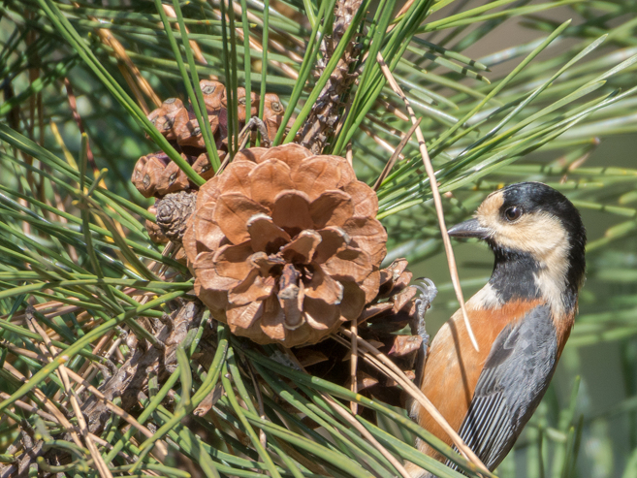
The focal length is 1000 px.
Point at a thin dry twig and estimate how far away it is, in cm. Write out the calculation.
Position in the image: (437, 197)
Edge pixels: (377, 53), (479, 349)
Size in the image = √((479 − 377)² + (349 − 53)²) = 313 px
Physical size ≈ 8.4 cm
Distance from the camera = focal length × physical size ÷ size in the image = 1000 × 8.4 ÷ 313 = 26.8 cm
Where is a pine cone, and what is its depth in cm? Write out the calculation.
Position in the image: (285, 245)
Edge pixels: (243, 150), (325, 336)
Size in the image = √((325 − 243)² + (336 − 150)²) = 203 px
Physical size ≈ 5.4 cm
Distance from the camera = focal length × physical size ÷ size in the image = 1000 × 5.4 ÷ 203 = 26.6 cm
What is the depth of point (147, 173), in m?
0.287
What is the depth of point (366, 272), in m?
0.270
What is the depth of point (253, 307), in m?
0.264
